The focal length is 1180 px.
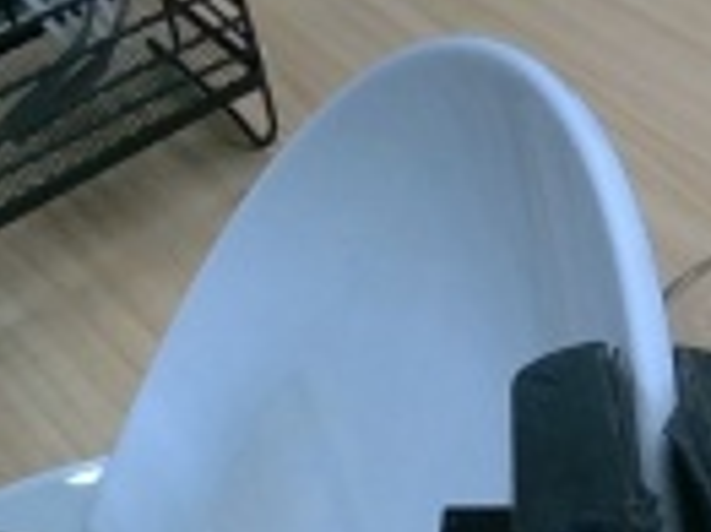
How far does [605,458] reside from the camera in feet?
0.275

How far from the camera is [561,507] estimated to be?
0.078 meters

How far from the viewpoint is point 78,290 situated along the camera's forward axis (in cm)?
36.8

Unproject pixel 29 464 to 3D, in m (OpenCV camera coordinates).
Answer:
(-0.085, 0.053, 0.325)

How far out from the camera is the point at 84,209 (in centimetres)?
39.4

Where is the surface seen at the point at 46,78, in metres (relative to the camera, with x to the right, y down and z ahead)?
(-0.088, -0.054, 0.367)

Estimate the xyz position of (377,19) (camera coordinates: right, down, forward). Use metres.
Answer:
(0.010, -0.089, 0.442)

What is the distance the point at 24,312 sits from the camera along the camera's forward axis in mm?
366

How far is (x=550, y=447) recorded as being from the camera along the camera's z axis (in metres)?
0.086

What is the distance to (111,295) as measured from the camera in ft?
1.197

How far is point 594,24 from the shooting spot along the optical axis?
1.377 feet

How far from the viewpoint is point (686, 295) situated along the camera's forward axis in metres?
0.217
